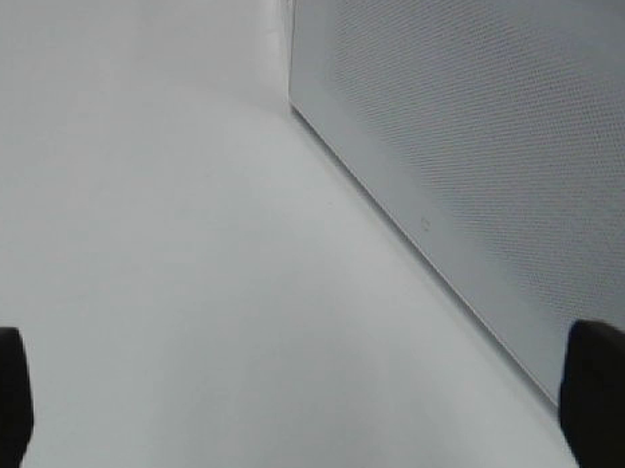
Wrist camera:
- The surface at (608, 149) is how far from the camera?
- About 281 mm.
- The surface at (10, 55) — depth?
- About 560 mm.
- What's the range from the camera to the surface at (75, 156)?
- About 490 mm.
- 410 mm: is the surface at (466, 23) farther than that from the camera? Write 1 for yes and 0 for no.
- 0
